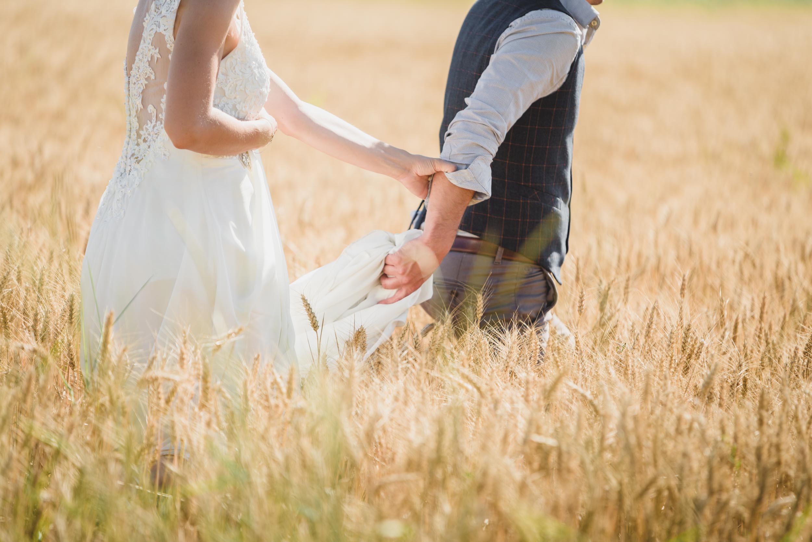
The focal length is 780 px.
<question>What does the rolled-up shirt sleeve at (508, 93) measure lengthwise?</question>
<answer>Roughly 0.42 meters at its longest.</answer>
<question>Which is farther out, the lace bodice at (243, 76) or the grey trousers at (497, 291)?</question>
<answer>The grey trousers is further away.</answer>
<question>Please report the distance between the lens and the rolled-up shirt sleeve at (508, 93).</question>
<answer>1.61 meters or so.</answer>
